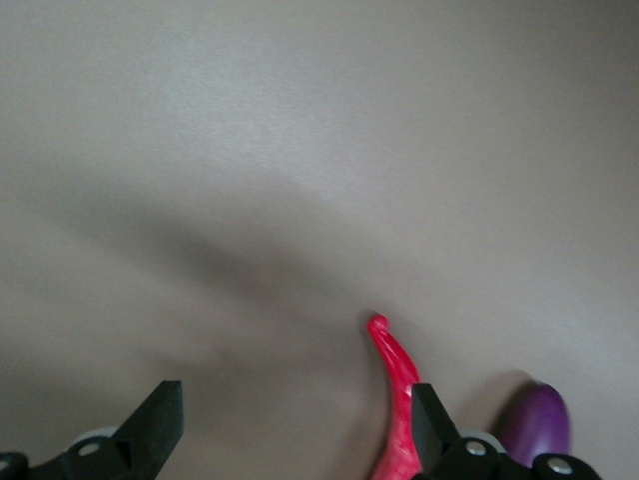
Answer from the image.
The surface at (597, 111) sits 222 millimeters from the camera.
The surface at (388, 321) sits 227 millimeters from the camera.
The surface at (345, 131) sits 205 millimeters from the camera.
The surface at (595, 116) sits 223 millimeters from the camera.
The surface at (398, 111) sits 207 millimeters from the camera.
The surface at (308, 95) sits 200 millimeters from the camera.
